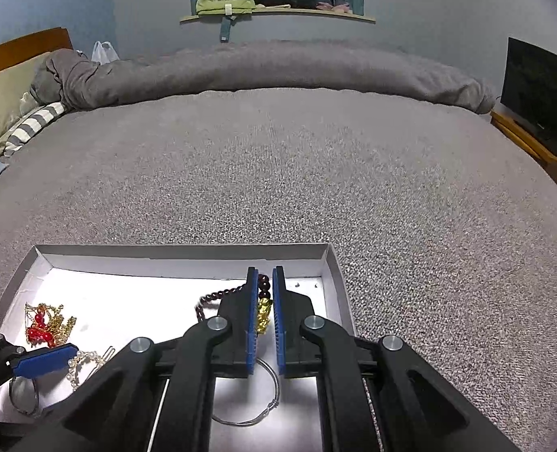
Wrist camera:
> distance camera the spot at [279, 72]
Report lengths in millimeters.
564 mm from the camera.
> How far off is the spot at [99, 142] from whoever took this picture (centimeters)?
The spot at [99, 142] sits about 41.0 cm away.
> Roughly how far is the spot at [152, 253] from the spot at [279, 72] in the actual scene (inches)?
Just about 23.3 in.
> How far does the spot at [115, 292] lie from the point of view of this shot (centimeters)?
Roughly 16.9 cm from the viewpoint.
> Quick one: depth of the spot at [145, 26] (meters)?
I'd say 1.361 m.
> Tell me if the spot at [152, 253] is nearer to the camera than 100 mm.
no
